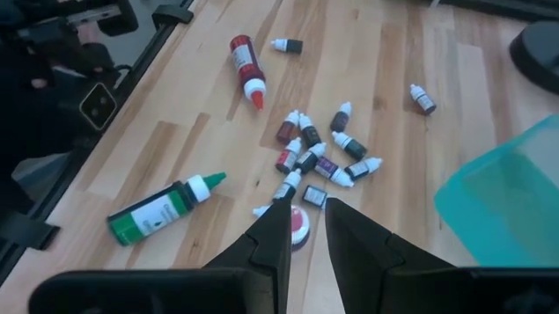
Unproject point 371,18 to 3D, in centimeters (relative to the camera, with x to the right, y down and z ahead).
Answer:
(16.2, -24.2, 49.9)

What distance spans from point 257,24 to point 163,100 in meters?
0.206

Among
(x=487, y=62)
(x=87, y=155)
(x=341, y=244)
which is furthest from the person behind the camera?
(x=487, y=62)

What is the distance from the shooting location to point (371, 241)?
7.0 centimetres

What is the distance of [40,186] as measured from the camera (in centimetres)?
31.2

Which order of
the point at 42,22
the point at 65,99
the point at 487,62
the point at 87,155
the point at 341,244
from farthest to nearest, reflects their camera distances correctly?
the point at 487,62 > the point at 87,155 > the point at 65,99 > the point at 42,22 > the point at 341,244

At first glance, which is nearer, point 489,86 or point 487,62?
point 489,86

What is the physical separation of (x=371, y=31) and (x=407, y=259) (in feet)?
1.639

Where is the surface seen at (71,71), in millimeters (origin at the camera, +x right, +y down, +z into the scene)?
(-227, -93, 311)

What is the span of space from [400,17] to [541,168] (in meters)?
0.325

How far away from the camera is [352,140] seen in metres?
0.349

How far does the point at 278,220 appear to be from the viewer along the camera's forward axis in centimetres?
8.4

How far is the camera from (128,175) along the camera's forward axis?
0.323 m

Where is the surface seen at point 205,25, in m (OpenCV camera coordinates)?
(-0.118, -0.210, 0.456)

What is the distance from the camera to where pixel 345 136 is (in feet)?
1.154

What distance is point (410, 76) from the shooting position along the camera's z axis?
0.437 meters

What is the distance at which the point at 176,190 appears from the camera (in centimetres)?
28.3

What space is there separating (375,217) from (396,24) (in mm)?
362

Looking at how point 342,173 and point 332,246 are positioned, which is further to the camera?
point 342,173

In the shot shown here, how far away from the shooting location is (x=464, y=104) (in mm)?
418

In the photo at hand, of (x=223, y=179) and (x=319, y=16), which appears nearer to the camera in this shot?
(x=223, y=179)

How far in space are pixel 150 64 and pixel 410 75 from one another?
1.270ft

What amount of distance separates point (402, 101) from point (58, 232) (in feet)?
1.469
